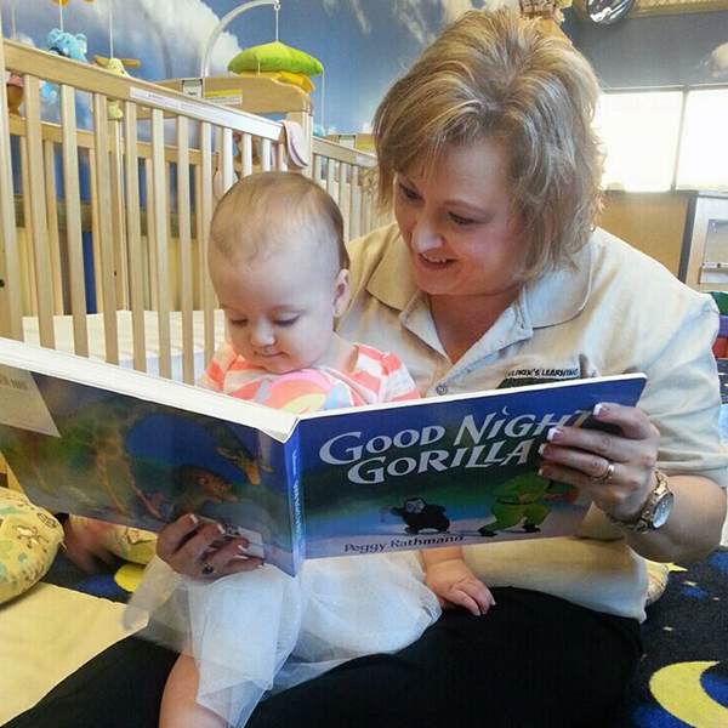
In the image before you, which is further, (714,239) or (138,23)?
(714,239)

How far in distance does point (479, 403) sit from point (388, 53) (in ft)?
11.7

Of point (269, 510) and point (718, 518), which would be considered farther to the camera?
point (718, 518)

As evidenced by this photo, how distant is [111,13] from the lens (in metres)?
2.16

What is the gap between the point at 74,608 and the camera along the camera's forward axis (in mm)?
1026

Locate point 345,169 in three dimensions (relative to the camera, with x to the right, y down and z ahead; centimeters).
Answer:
(-7, -69, 248)

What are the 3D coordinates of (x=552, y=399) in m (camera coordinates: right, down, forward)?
(0.13, 0.03, 0.50)

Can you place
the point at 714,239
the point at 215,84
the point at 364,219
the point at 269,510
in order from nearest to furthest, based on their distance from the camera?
the point at 269,510 → the point at 215,84 → the point at 364,219 → the point at 714,239

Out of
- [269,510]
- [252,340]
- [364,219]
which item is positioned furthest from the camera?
[364,219]

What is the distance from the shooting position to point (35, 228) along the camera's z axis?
4.42 feet

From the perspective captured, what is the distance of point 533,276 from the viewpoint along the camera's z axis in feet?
2.48

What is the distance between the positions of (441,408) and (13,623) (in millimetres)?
797

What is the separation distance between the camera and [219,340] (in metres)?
2.05

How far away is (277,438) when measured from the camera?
432 mm

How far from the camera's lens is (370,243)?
0.95m

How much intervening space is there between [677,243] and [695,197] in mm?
272

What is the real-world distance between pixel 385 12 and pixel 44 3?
2001mm

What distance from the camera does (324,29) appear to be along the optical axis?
3115 millimetres

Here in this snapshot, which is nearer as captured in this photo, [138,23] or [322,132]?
[138,23]

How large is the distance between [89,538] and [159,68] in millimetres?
2075

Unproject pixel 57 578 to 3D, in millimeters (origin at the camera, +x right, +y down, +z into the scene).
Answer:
(-530, 370, 1208)

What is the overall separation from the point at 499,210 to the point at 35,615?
2.77 ft

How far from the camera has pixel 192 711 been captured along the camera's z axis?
1.89ft
